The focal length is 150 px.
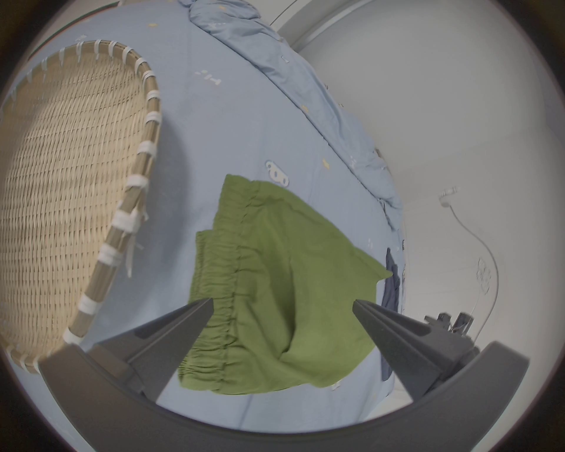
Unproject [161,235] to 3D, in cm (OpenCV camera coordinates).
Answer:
(-11.5, 0.9, 12.1)

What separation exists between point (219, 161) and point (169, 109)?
10.5cm

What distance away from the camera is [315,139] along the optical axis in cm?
37.1

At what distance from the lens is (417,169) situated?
1213 millimetres

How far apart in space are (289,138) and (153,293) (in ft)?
1.103

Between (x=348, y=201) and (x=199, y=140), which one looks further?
(x=348, y=201)

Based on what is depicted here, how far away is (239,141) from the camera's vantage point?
0.672 ft

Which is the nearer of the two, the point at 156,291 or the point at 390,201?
the point at 156,291

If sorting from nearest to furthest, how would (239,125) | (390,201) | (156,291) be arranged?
(156,291), (239,125), (390,201)

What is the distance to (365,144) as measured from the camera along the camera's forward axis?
21.98 inches

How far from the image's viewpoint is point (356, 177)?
1.705 feet

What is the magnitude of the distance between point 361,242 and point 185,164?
1.476 feet

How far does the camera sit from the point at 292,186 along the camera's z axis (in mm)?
261

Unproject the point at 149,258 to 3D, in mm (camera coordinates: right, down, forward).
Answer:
(-121, 30, 109)

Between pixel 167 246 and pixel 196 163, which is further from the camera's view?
pixel 196 163

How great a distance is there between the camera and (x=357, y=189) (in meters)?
0.500

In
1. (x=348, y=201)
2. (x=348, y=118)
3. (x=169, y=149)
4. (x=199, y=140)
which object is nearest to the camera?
(x=169, y=149)

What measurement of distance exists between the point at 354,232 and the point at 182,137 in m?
0.422

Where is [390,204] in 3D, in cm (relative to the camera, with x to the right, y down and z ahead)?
(59.0, -11.8, 72.3)

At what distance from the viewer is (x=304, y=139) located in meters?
0.330

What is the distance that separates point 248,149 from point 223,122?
5.7cm

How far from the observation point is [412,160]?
121.8 cm

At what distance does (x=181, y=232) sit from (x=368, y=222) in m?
0.545
